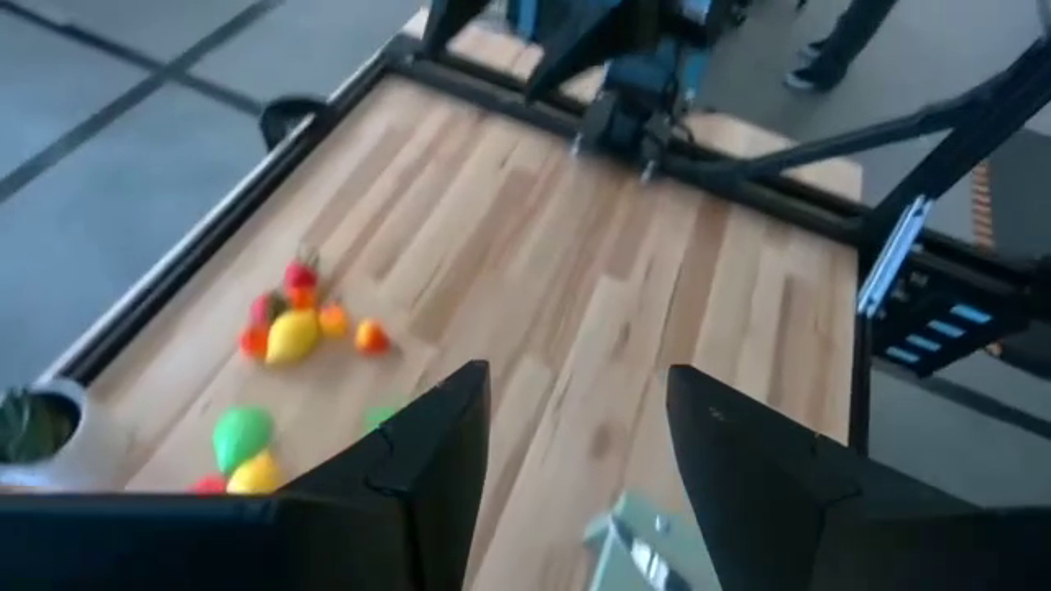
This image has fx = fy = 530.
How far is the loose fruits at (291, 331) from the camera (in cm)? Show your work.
True size ≈ 5.0 cm
Edges: (290, 310), (294, 361)
Size in pixels = √((294 - 290)² + (361 - 310)²) = 51 px
Distance from the camera = focal length · true size / size in pixels = 530 · 5.0 / 51 = 52.0 cm
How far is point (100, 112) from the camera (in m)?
1.818
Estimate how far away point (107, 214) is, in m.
1.605
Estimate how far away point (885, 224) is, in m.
0.675
